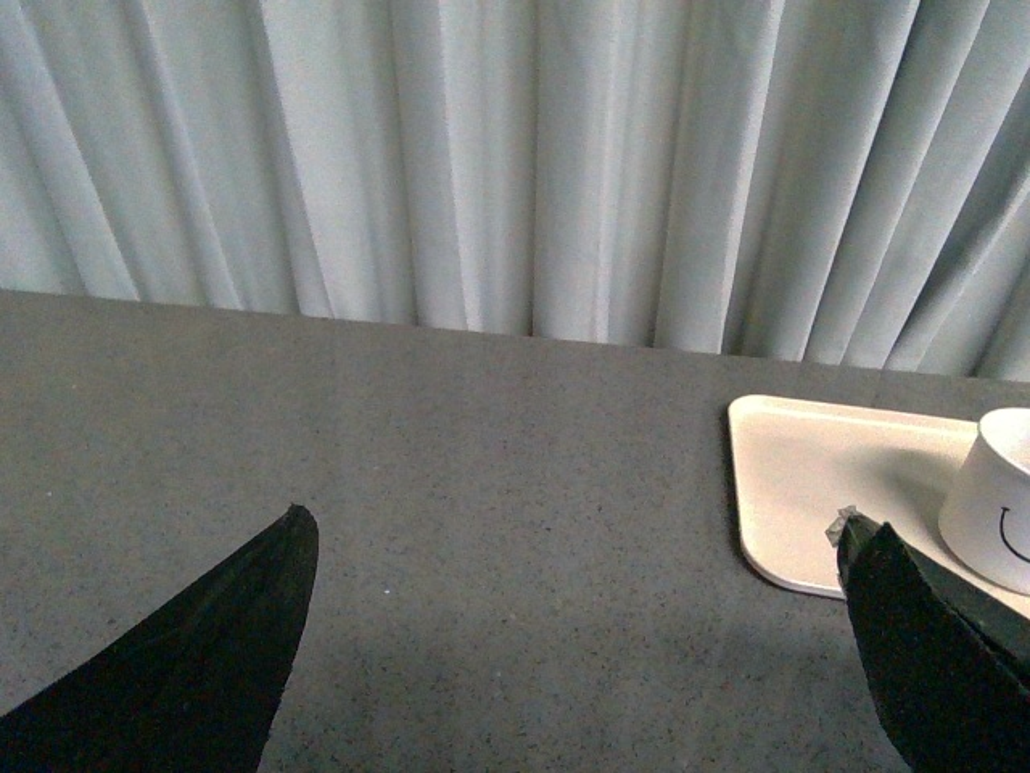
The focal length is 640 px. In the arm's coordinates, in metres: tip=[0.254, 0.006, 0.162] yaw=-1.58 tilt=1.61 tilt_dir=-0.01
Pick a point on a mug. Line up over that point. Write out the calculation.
Mug: at (985, 514)
Spot straight below the gripper: below the picture
Offset right in the picture ~ 0.283 m
Offset up in the picture ~ 0.229 m
Picture right, in the arm's axes = (cos(yaw), sin(yaw)) = (cos(-1.58), sin(-1.58)) = (-0.009, -1.000)
Picture up, in the arm's axes = (-sin(yaw), cos(yaw)) = (1.000, -0.009)
Move = offset right * picture right + offset up * picture up = 0.283 * (-0.009, -1.000) + 0.229 * (1.000, -0.009) = (0.226, -0.285) m
Target = tip + move = (0.254, 0.006) + (0.226, -0.285) = (0.480, -0.279) m
Distance to move = sqrt(0.226**2 + (-0.285)**2) = 0.364 m
Already lined up (within 0.02 m)? 0.364 >= 0.02, so no
